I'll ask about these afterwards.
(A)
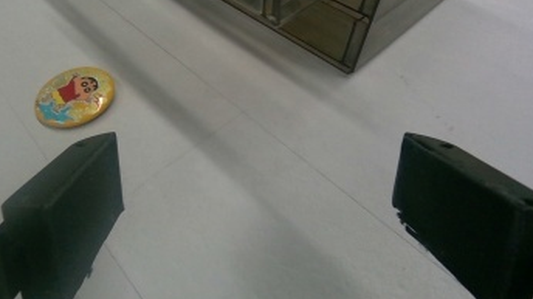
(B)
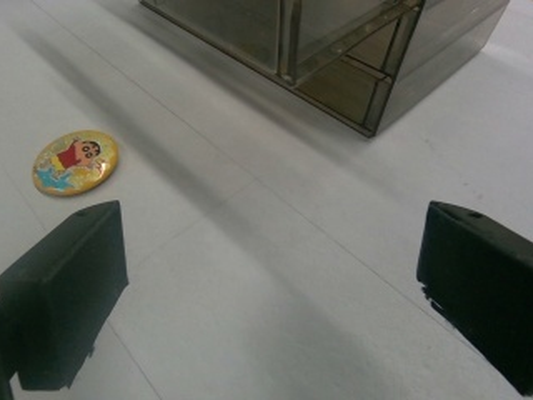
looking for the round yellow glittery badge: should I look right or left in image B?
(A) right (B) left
(B)
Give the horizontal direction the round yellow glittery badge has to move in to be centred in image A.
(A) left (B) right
(B)
